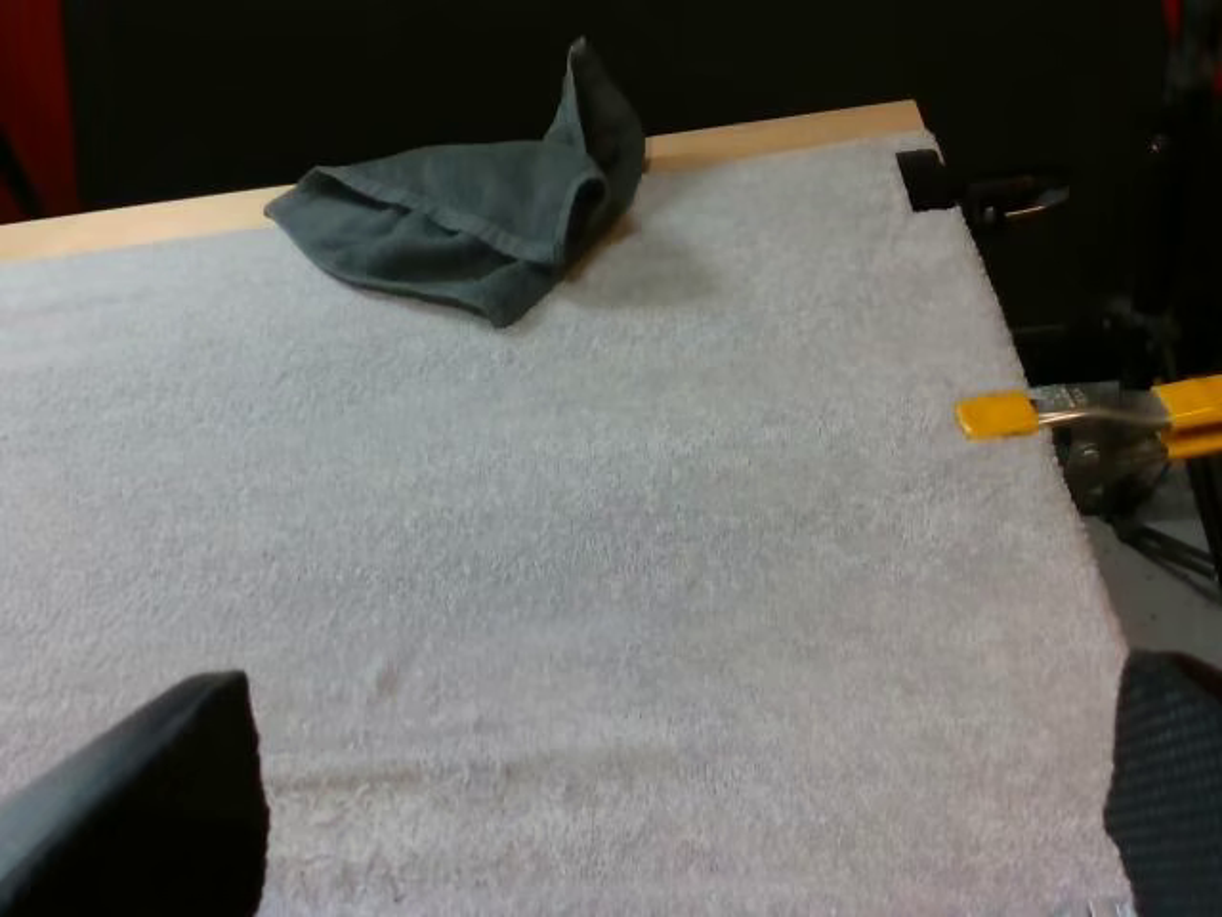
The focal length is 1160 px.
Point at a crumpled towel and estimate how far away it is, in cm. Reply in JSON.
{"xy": [470, 213], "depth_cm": 70.0}
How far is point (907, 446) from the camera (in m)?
0.547
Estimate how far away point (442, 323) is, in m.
0.664
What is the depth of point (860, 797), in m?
0.425
